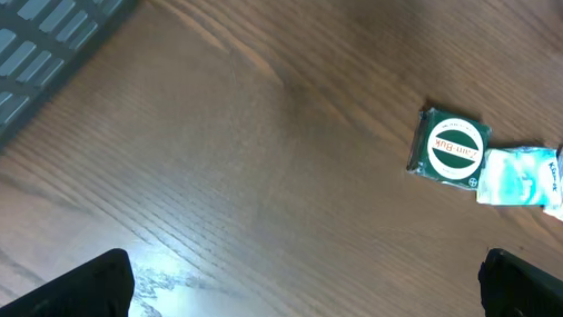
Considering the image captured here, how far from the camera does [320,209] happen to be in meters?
0.335

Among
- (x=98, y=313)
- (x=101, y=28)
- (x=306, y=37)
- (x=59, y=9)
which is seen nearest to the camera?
(x=98, y=313)

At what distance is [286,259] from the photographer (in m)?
0.330

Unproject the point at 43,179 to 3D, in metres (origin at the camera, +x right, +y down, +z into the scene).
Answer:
(-0.199, 0.017, 0.315)

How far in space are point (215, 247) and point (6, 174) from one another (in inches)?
7.22

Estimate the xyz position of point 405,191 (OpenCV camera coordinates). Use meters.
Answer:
(0.120, 0.032, 0.343)

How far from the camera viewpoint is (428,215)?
0.344 meters

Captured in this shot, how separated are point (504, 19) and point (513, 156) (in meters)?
0.150

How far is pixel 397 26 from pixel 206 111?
0.674ft

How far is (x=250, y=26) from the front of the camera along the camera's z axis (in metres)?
0.336

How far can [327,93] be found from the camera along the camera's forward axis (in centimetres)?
34.0

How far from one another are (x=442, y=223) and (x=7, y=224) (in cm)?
38.3

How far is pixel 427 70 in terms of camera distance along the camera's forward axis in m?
0.350

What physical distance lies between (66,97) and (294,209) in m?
0.221

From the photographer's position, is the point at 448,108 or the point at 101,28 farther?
the point at 448,108

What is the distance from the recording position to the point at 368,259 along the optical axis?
33.7cm

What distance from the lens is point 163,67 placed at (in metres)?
0.327

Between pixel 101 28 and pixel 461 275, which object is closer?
pixel 101 28

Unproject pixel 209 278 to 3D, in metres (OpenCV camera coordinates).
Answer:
(-0.062, 0.105, 0.324)

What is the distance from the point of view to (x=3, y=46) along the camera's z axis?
210 millimetres

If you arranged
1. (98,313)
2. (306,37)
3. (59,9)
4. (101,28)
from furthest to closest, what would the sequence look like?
1. (306,37)
2. (101,28)
3. (59,9)
4. (98,313)

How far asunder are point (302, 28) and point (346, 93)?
76 millimetres

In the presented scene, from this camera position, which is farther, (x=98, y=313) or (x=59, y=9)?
(x=59, y=9)
